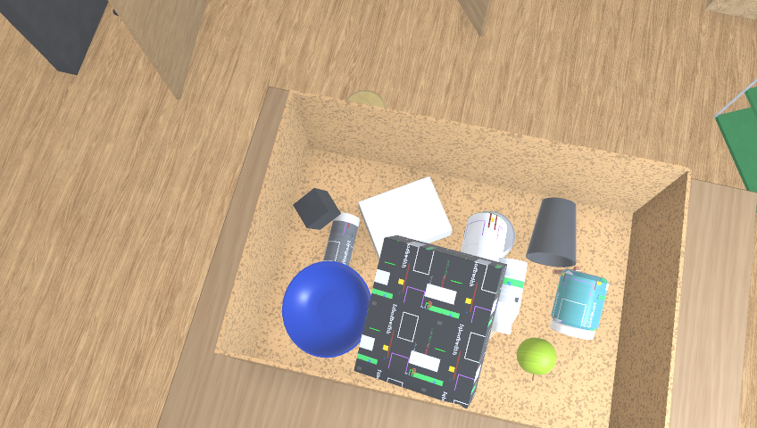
Question: Distance of the bottle at pixel (x=510, y=295) from the lens?
Answer: Approx. 93.7 centimeters.

Question: Checking: how far is the box at pixel (x=405, y=214) from my camera right now?
Answer: Approx. 109.4 centimeters.

Question: Please report the distance between the lens and the surface at (x=535, y=127).
Answer: Approx. 220.3 centimeters.

Question: How far does the camera sit from the bowl at pixel (x=326, y=308)?
Answer: Approx. 105.1 centimeters.

Question: How far is the cube at pixel (x=316, y=209) located from the box at pixel (x=405, y=214)?
Answer: Approx. 15.4 centimeters.

Question: how far is it the bowl at pixel (x=326, y=308) to the bottle at pixel (x=510, y=295)
Answer: Approx. 30.3 centimeters.

Question: between the cube at pixel (x=316, y=209) and the surface at (x=629, y=105) which is further from camera
Answer: The surface at (x=629, y=105).

Question: Is the surface at (x=160, y=40) or is the surface at (x=549, y=377) the farther one from the camera?
Answer: The surface at (x=160, y=40).

